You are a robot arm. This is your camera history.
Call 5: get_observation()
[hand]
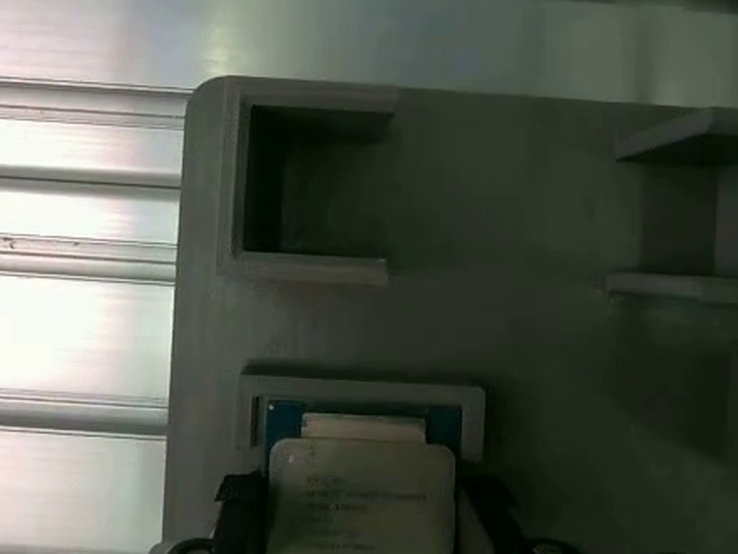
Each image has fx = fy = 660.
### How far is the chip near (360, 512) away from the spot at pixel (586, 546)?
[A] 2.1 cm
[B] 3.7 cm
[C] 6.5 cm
[C] 6.5 cm

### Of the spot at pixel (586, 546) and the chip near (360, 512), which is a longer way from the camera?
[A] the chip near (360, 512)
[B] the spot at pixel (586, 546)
[B] the spot at pixel (586, 546)

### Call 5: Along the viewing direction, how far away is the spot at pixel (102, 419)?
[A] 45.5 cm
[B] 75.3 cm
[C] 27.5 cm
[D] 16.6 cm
[D] 16.6 cm

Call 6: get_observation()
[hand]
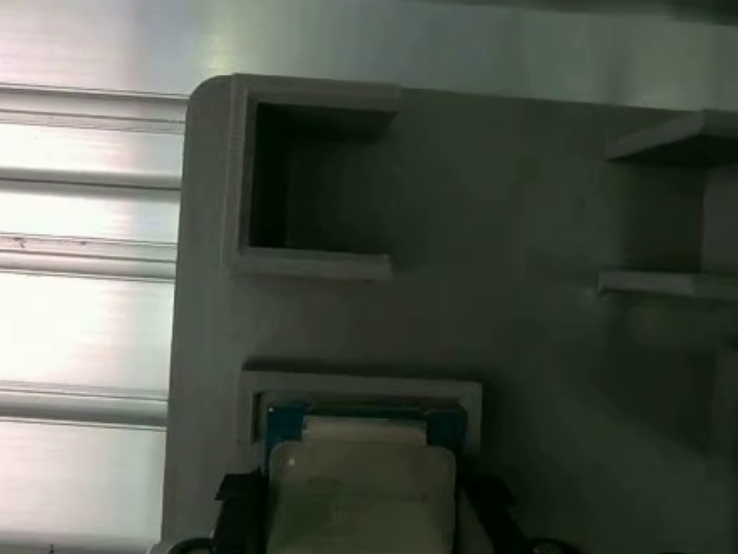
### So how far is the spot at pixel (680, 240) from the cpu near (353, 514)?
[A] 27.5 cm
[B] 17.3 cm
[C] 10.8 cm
[C] 10.8 cm

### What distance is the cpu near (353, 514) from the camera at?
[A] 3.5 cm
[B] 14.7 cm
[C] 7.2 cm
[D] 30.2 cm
[B] 14.7 cm

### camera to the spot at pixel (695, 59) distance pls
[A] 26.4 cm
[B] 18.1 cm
[B] 18.1 cm

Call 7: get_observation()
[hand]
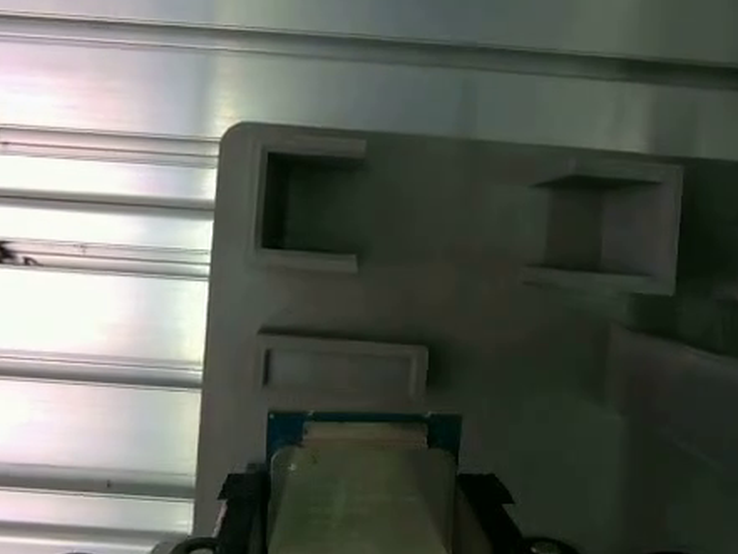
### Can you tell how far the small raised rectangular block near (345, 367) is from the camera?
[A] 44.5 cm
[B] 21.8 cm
[B] 21.8 cm

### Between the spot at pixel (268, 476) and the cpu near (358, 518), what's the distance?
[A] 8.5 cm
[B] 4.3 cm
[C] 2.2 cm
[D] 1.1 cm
[C] 2.2 cm

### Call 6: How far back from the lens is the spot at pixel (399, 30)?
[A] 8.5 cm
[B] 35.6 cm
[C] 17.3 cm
[C] 17.3 cm

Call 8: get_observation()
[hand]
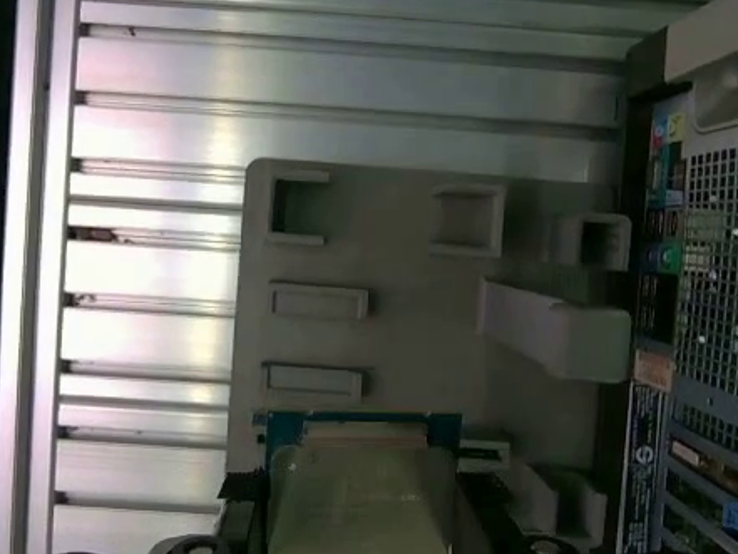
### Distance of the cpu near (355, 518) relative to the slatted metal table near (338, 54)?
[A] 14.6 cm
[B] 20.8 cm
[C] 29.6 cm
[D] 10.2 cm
[C] 29.6 cm

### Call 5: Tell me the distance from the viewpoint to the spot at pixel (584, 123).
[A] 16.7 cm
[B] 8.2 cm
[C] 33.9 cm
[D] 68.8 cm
[A] 16.7 cm

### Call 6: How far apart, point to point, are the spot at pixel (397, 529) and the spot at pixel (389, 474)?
1.2 cm.

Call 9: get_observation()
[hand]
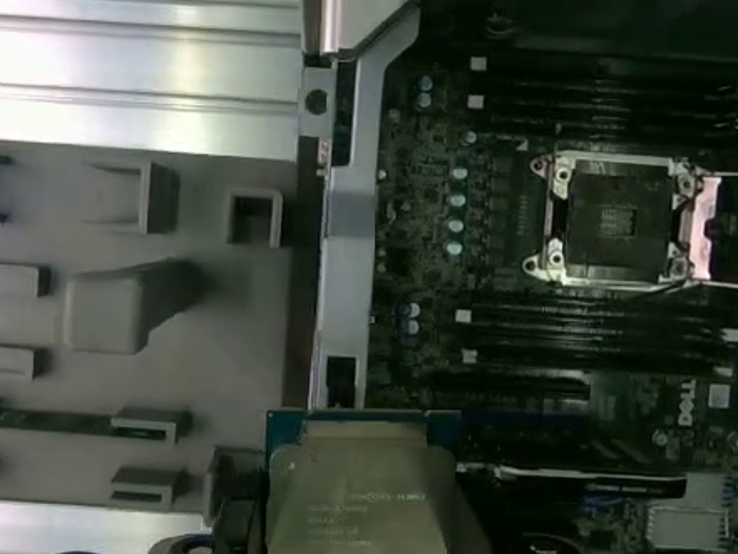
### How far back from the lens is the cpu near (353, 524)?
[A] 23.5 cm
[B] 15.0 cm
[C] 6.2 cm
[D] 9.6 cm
[B] 15.0 cm

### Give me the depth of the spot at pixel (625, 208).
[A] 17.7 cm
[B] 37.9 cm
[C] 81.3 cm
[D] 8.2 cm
[B] 37.9 cm

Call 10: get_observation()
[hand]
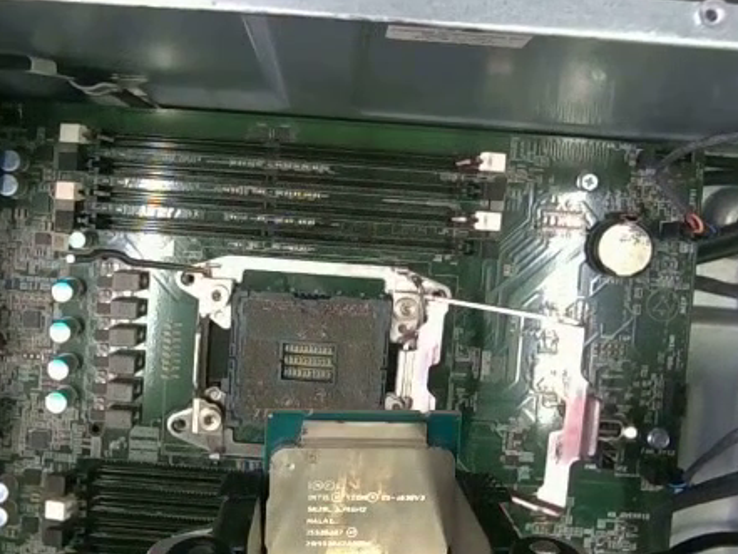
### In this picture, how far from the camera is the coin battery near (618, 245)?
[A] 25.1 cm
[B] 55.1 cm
[A] 25.1 cm

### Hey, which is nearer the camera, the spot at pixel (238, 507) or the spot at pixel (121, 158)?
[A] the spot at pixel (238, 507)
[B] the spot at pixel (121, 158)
[A] the spot at pixel (238, 507)

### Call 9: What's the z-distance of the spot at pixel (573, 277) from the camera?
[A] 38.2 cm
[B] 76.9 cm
[A] 38.2 cm

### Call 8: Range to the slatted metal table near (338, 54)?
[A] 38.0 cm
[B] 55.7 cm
[A] 38.0 cm

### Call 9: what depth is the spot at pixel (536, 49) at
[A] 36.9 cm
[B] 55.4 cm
[A] 36.9 cm

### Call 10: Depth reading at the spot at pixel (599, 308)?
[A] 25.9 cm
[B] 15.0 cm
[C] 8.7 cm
[A] 25.9 cm

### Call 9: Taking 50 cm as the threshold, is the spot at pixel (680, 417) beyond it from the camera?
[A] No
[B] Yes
[A] No

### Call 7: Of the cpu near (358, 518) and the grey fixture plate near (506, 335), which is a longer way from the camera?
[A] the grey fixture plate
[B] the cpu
[A] the grey fixture plate

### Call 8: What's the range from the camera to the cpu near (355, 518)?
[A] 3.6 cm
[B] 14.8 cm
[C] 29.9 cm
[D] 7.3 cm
[B] 14.8 cm

